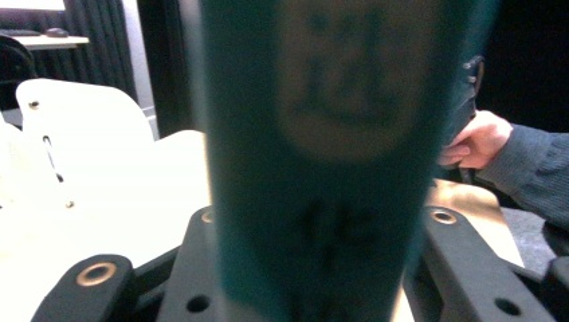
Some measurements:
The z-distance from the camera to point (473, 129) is 33.0 centimetres.
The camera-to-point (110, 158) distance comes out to 28.3 centimetres.
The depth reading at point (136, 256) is 30.4 centimetres.
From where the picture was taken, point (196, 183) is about 44.5 centimetres away.
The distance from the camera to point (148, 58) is 137.6 centimetres.
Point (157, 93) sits 145.3 centimetres from the camera.
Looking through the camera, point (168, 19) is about 128.4 centimetres away.
